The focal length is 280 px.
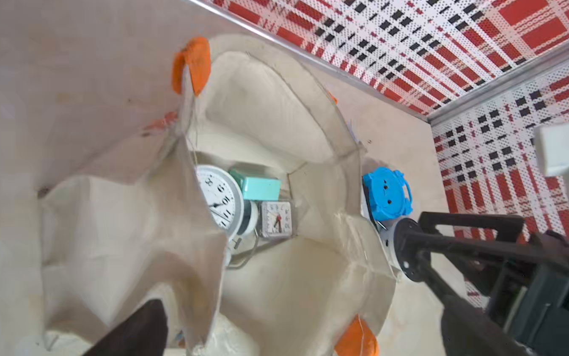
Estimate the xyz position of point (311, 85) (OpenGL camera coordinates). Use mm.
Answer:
(30, 97, -309)

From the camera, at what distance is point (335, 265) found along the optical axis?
1.209 ft

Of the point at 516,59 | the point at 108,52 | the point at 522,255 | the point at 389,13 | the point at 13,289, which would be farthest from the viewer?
the point at 516,59

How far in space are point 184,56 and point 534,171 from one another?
2.778 feet

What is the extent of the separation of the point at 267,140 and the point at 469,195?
725 millimetres

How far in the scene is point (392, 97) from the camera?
83.2 cm

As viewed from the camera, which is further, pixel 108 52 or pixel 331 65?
pixel 331 65

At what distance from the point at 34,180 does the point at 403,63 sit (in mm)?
771

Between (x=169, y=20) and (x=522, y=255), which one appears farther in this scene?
(x=169, y=20)

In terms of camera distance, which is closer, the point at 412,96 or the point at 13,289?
the point at 13,289

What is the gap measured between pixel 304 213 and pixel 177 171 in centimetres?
28.9

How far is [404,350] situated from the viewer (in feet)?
1.816

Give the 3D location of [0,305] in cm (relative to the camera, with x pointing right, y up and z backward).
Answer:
(-26.8, -11.1, -29.8)

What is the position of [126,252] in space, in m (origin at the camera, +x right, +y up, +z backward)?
(-0.130, -0.056, -0.250)

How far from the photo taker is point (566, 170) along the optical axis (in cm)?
16.7

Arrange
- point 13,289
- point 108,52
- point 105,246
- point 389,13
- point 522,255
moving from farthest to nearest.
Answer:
point 389,13 > point 108,52 > point 13,289 > point 105,246 > point 522,255

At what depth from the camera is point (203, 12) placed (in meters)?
0.518

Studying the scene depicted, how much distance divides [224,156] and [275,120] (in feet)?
0.424

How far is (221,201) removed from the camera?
0.392 m

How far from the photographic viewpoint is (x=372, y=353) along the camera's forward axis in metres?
0.283

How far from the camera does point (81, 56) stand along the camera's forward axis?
39.2 cm

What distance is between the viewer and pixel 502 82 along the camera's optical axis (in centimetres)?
75.2

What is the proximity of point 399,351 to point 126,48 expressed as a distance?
67.1cm
